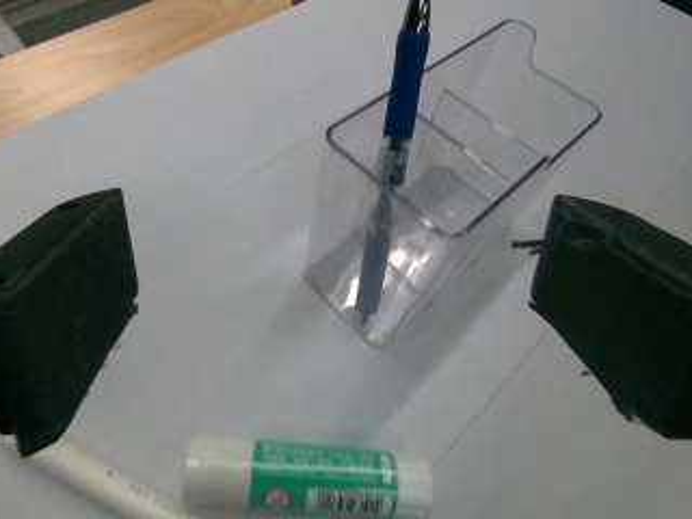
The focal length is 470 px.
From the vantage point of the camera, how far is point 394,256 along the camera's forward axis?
0.186 m

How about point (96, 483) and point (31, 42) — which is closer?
point (96, 483)

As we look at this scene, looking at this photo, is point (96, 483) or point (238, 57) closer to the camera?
point (96, 483)

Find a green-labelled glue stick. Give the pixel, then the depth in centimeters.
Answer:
(310, 476), 17.8 centimeters

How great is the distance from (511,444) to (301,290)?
0.124 metres

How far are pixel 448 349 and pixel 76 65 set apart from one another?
0.331 meters

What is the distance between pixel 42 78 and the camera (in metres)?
0.322

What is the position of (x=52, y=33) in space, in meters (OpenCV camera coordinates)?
(-0.823, -0.636, 1.240)

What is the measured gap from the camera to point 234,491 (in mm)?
174

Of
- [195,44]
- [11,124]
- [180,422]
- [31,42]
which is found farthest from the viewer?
[31,42]

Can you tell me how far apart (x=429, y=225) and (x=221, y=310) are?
0.120m

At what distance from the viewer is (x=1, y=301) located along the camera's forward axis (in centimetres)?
5.8

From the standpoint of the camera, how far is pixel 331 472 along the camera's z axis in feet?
0.591

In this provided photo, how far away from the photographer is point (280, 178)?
0.284 metres

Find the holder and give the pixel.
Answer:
(494, 152)

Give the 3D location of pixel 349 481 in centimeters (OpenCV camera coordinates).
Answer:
(0.1, 8.5, 18.0)

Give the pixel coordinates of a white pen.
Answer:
(94, 474)

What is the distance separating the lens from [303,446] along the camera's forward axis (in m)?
0.188

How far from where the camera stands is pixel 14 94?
0.310 m

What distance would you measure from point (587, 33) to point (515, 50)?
0.824 feet
